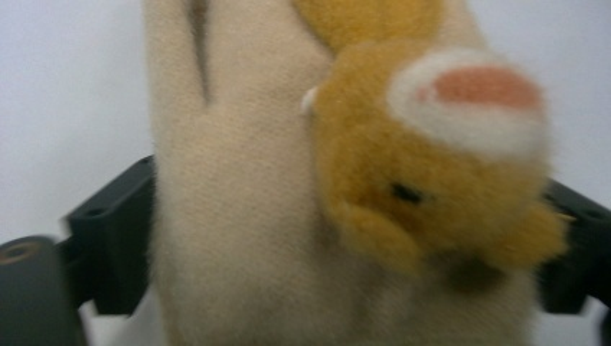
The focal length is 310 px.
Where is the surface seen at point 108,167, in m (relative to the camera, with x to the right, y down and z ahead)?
(-0.065, -0.002, 0.103)

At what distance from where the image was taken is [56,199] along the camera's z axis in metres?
0.10

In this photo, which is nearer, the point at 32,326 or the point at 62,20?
the point at 32,326

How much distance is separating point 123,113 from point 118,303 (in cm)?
6.7

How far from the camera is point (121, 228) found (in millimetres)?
65

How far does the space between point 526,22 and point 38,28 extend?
18.0cm

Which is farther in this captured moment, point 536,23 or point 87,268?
point 536,23

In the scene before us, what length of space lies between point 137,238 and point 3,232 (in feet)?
0.21

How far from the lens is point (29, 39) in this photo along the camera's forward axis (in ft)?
0.37

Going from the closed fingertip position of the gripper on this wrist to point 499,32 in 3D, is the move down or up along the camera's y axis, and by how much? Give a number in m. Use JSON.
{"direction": "up", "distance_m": 0.054}

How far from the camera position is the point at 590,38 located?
11.4 centimetres

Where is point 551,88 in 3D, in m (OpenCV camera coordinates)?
(0.087, -0.030, 0.110)

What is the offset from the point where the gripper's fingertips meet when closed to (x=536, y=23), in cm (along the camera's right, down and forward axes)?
(7.6, -5.7, 0.4)

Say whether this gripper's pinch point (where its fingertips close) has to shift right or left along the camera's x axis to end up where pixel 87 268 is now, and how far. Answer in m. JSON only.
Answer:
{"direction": "left", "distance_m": 0.053}

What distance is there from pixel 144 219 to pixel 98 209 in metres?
0.01

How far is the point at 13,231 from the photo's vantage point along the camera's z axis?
0.320 feet

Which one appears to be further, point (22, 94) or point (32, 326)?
point (22, 94)

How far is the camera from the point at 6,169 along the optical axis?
102 mm

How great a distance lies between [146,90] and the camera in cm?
10.9

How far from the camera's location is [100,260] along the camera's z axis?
0.203ft

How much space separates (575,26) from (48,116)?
192 mm

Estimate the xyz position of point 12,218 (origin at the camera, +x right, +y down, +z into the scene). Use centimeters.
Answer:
(-9.3, 1.4, 9.9)

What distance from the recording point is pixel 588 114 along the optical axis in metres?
0.11

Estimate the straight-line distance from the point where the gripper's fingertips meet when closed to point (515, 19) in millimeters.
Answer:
90

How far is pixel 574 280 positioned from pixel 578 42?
9.9cm
